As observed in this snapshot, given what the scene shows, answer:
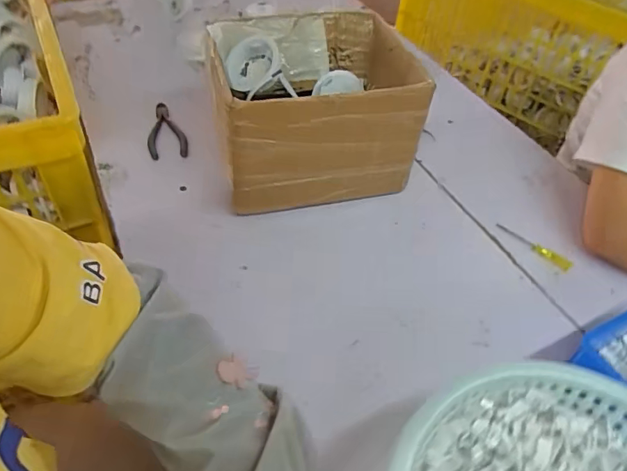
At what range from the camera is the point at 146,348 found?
342mm

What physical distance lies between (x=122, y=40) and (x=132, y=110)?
0.194 metres

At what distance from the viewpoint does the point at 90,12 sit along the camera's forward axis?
2.994 ft

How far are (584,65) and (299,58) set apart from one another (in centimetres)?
82.5

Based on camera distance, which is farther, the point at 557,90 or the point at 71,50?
the point at 557,90

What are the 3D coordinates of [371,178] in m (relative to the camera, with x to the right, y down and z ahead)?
(0.071, -0.071, 0.583)

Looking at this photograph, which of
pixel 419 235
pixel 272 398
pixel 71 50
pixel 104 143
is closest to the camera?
pixel 272 398

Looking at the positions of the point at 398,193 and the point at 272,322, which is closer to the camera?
the point at 272,322

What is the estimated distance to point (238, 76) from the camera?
0.588 m

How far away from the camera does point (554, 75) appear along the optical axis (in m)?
1.154

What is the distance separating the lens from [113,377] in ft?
1.134

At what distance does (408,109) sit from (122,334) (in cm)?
37.3

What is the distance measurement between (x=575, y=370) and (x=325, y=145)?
1.035 feet

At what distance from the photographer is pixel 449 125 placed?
2.495ft

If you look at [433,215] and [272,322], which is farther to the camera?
[433,215]

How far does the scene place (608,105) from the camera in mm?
646

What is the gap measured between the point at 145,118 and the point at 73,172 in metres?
0.159

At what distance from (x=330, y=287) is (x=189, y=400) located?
22.0 centimetres

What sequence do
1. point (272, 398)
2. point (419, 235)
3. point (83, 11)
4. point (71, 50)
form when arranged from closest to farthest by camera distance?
point (272, 398)
point (419, 235)
point (71, 50)
point (83, 11)

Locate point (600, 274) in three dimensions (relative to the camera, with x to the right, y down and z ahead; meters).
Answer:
(0.334, 0.046, 0.553)

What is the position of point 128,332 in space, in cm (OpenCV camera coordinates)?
(-13.3, 7.0, 34.2)

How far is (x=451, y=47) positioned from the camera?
147.7 cm

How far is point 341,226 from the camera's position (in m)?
0.567
